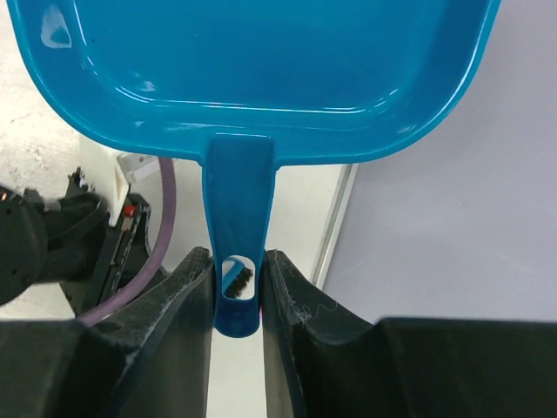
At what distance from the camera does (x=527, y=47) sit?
41.7cm

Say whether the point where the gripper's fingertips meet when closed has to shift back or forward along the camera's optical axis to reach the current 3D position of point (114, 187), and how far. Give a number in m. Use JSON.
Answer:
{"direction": "forward", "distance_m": 0.090}

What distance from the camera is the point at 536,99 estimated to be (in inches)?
15.32

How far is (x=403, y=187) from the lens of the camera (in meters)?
0.505

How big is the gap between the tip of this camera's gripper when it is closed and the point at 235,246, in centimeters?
3.2

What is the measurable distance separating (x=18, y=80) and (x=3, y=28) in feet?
0.180

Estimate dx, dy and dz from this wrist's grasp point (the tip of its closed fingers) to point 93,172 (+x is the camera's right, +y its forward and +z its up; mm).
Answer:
(-115, 109, 44)

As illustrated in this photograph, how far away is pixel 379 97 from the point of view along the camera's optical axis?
0.120 metres

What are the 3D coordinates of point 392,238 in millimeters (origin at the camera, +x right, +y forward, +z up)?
(143, 489, -37)

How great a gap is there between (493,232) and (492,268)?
36 millimetres

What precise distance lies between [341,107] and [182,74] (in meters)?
0.050

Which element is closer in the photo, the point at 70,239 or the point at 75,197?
the point at 70,239

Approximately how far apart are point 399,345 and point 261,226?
0.082 metres

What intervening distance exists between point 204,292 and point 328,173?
43.6 cm

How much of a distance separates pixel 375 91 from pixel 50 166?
373 mm

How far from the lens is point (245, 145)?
10.5 centimetres

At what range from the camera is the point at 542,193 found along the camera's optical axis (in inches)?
13.86

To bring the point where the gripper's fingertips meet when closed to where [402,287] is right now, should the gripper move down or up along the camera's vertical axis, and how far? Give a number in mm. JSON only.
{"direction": "down", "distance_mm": 73}

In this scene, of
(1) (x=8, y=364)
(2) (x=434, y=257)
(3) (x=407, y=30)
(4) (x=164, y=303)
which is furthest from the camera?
(2) (x=434, y=257)

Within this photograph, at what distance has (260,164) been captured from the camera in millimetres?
107

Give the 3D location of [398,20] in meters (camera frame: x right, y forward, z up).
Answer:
(0.034, 0.111, 0.054)

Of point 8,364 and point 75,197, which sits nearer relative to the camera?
point 8,364

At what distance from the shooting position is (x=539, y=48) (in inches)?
15.99

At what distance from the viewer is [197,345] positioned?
9.7 centimetres

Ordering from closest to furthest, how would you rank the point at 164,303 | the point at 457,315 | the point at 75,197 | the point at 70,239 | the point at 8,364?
the point at 8,364
the point at 164,303
the point at 70,239
the point at 75,197
the point at 457,315

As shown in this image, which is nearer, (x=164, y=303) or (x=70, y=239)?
(x=164, y=303)

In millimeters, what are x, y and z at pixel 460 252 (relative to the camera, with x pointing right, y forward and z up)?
(185, 401, -45)
